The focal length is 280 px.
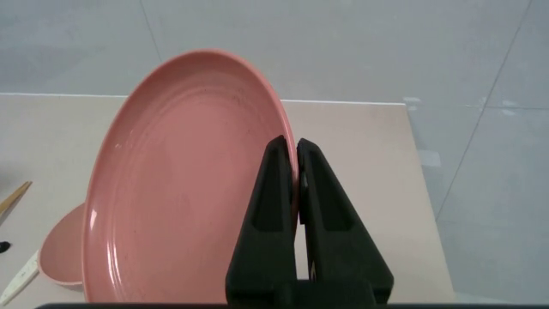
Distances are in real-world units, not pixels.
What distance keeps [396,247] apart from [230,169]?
311mm

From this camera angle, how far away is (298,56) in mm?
642

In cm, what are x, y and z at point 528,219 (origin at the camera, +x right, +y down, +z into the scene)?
(70.9, 17.9, 77.3)

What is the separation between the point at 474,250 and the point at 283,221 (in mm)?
1060

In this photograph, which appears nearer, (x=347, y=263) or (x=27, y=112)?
(x=347, y=263)

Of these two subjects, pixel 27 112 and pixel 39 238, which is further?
pixel 27 112

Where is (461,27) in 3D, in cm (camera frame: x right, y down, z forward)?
(35.7, -24.0, 52.6)

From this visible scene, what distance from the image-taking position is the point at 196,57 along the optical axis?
0.509ft

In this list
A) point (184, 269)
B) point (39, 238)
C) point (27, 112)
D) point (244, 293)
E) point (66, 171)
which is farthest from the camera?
point (27, 112)

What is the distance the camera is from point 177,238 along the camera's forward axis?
161mm

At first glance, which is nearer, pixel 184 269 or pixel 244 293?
pixel 244 293

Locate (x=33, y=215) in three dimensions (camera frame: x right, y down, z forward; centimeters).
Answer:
(-41.7, 10.6, 49.3)

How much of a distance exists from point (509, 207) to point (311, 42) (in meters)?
0.696

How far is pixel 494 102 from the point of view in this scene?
1.958 feet

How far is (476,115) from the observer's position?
623mm

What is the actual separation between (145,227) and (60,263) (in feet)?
0.910

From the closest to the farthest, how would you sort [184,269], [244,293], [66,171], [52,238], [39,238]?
1. [244,293]
2. [184,269]
3. [52,238]
4. [39,238]
5. [66,171]

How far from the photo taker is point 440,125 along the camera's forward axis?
2.164 feet

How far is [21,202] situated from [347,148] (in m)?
0.619

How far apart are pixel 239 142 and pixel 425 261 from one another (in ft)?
1.058

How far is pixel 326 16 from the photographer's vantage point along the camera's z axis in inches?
22.63

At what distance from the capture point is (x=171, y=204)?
0.554 ft

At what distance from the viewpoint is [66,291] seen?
37.1cm
